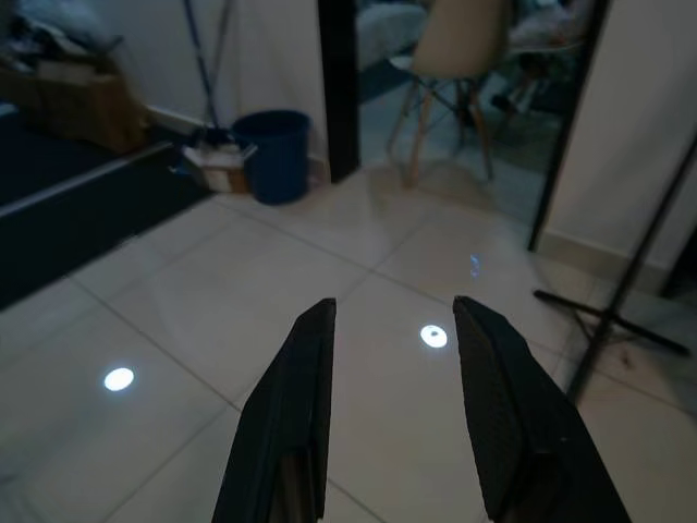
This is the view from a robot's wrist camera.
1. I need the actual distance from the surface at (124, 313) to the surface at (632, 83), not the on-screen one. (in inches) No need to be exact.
52 inches
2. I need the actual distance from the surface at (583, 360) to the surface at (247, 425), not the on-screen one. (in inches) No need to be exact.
41 inches
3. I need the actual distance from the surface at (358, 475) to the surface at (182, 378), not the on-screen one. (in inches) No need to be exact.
18 inches
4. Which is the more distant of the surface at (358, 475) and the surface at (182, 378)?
the surface at (182, 378)
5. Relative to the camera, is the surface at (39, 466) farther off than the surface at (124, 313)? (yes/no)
no
